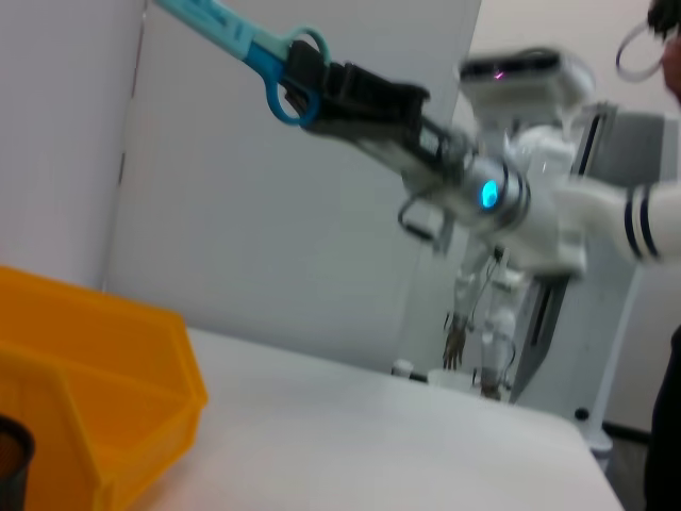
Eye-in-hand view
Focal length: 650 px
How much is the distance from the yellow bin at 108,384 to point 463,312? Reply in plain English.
Point 463,312 lies at a distance from the yellow bin at 108,384 of about 6.5 ft.
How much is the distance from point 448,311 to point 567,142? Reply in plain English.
Point 567,142 lies at a distance from point 448,311 of about 3.1 ft.
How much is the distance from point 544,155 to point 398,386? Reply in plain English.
Point 398,386 lies at a distance from point 544,155 of about 4.1 ft.
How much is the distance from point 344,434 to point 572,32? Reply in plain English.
Point 572,32 lies at a distance from point 344,434 of about 7.3 ft.
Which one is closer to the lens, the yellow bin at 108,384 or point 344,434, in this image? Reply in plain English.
Checking the yellow bin at 108,384 against point 344,434, the one with less depth is the yellow bin at 108,384.
